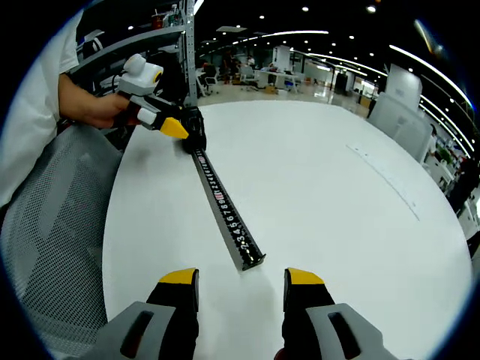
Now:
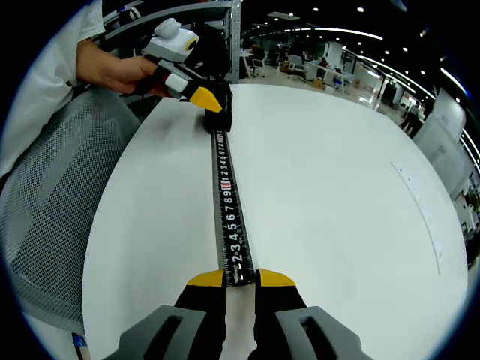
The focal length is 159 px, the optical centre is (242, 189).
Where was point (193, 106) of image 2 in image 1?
[164, 135]
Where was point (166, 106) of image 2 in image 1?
[141, 135]
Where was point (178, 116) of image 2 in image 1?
[155, 144]
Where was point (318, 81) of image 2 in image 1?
[270, 87]
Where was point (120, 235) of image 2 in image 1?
[135, 256]
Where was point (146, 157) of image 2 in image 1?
[138, 185]
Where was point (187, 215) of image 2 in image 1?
[194, 224]
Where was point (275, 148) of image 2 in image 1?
[248, 157]
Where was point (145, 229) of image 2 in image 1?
[159, 244]
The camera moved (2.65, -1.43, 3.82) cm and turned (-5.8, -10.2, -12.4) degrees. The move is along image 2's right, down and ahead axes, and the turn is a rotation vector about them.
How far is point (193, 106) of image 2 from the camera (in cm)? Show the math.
In image 1: (164, 135)
Lens distortion: too large to triangulate
Estimated depth ≈ 35.2 cm
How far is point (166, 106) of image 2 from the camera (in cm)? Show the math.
In image 1: (141, 135)
Lens distortion: too large to triangulate
Estimated depth ≈ 36.6 cm
